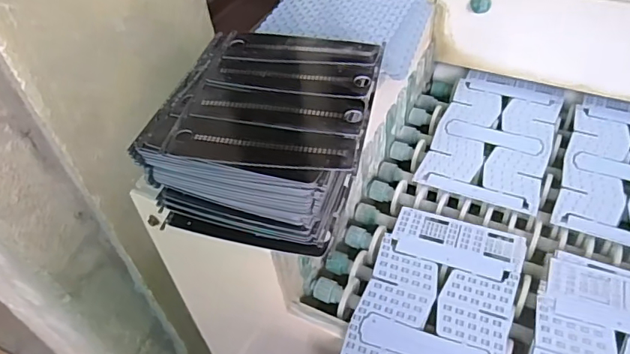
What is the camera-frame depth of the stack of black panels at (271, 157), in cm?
43.0
